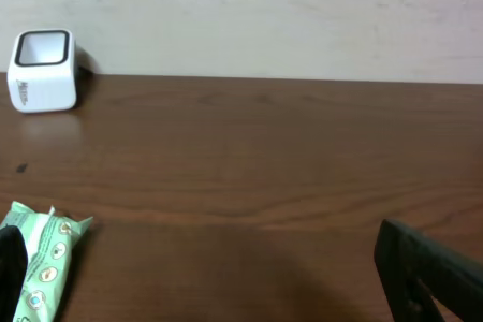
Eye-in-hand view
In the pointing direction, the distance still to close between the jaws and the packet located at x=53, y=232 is 134 millimetres.
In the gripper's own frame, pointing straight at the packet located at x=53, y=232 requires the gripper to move down.
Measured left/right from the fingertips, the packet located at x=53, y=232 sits 108 millimetres left.
